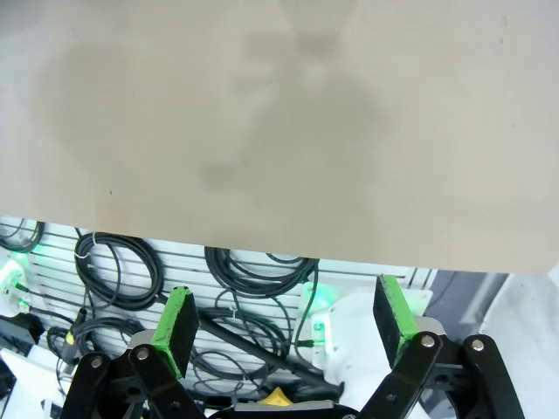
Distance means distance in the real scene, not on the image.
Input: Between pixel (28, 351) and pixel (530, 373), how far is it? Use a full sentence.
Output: distance from pixel (530, 373) to pixel (28, 351) is roughly 79.5 inches
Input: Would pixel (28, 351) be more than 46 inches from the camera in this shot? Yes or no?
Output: no
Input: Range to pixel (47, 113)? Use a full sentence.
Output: As far as I can tell, pixel (47, 113) is 10.4 inches from the camera.
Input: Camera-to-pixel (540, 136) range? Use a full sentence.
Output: The z-distance from the camera to pixel (540, 136) is 10.1 inches.
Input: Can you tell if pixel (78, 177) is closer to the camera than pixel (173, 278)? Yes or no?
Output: yes
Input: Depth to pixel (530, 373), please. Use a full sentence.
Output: Seen from the camera, pixel (530, 373) lies at a depth of 40.5 inches.
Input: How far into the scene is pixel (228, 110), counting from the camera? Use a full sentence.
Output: The z-distance from the camera to pixel (228, 110) is 10.5 inches.
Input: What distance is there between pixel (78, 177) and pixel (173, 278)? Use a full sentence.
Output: The segment joining pixel (78, 177) and pixel (173, 278) has a length of 11.4 inches.
